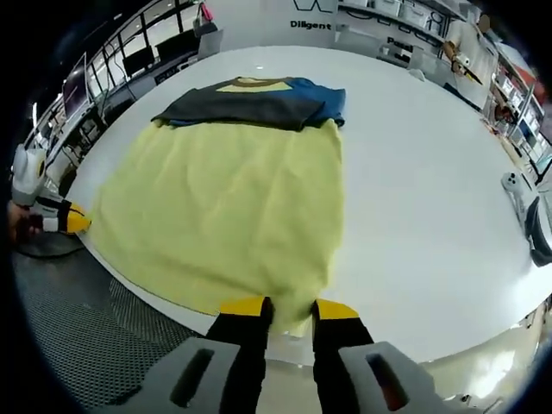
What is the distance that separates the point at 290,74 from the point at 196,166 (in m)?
0.342

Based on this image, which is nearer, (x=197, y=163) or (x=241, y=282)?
(x=241, y=282)

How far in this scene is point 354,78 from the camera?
34.7 centimetres

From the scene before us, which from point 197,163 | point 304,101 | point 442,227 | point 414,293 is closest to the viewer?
point 414,293

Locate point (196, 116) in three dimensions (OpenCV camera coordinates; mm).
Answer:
(-145, -161, 238)

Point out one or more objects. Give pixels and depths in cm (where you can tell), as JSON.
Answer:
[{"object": "yellow garment", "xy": [225, 207], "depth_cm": 15.8}, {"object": "white tabletop", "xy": [414, 173], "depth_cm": 17.8}, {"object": "perforated metal floor", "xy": [78, 328]}]

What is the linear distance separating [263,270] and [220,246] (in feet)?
0.135

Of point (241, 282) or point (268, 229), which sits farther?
point (268, 229)

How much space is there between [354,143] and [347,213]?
0.342 feet

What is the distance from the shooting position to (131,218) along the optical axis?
0.155 meters

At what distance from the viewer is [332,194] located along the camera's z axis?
16.1 centimetres

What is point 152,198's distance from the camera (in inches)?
6.59

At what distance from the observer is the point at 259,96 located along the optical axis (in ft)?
0.859

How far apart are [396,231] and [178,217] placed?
0.667ft

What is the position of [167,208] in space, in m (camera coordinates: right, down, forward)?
(-0.122, -0.008, 0.160)

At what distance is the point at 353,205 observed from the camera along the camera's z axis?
0.515ft

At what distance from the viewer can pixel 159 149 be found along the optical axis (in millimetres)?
211

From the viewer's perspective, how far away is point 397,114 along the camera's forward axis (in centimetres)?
25.3
